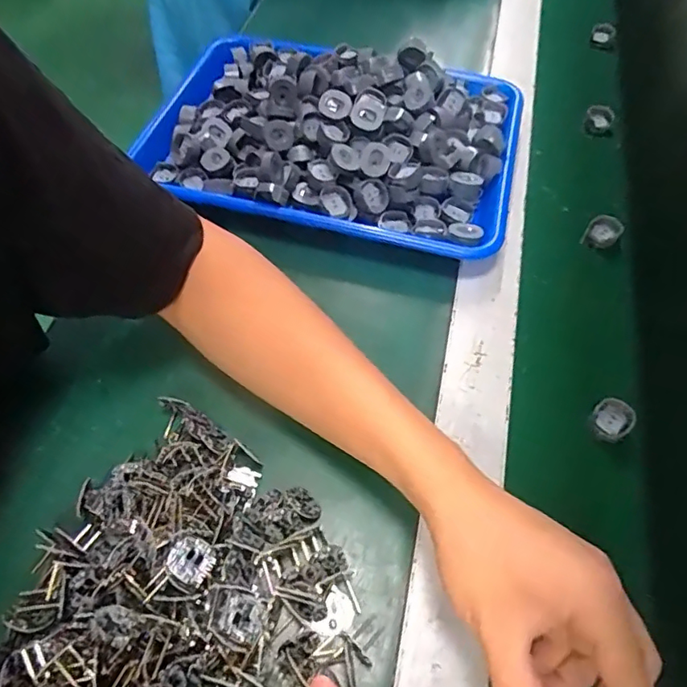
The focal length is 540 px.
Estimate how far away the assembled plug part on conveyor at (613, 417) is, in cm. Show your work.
Edge pixels: (590, 420), (636, 420)
Actual size ≈ 3.3 cm
Size in pixels = 636 − 590 = 46 px
Distance from the camera = focal length × actual size ÷ size in pixels = 540 × 3.3 ÷ 46 = 38.7 cm
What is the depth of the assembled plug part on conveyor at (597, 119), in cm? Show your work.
Edge pixels: (599, 104), (599, 137)
Actual size ≈ 3.4 cm
Size in pixels = 137 − 104 = 33 px
Distance from the camera = focal length × actual size ÷ size in pixels = 540 × 3.4 ÷ 33 = 55.6 cm
